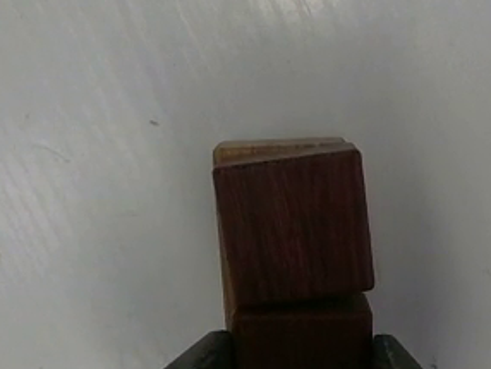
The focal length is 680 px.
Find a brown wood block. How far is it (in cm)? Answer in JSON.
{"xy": [294, 208], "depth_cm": 13.7}
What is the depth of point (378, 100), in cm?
15.7
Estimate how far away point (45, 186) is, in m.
0.159
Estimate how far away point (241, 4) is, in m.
0.149
